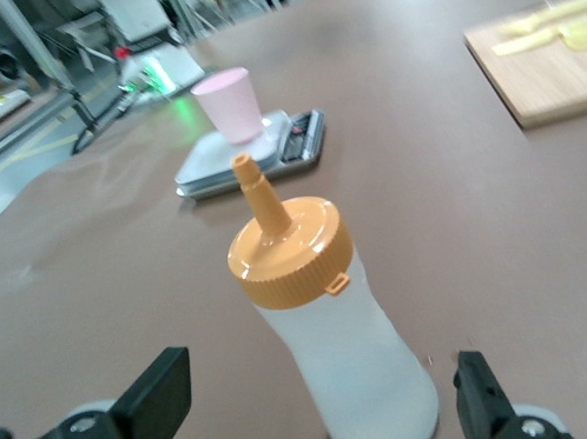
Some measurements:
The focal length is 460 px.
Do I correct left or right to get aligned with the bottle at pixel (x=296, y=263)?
left
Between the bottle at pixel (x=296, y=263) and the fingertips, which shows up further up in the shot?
the bottle at pixel (x=296, y=263)
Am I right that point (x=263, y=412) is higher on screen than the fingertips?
no
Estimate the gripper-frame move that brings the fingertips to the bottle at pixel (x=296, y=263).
1.3 cm to the left, 3.1 cm up, 1.6 cm forward
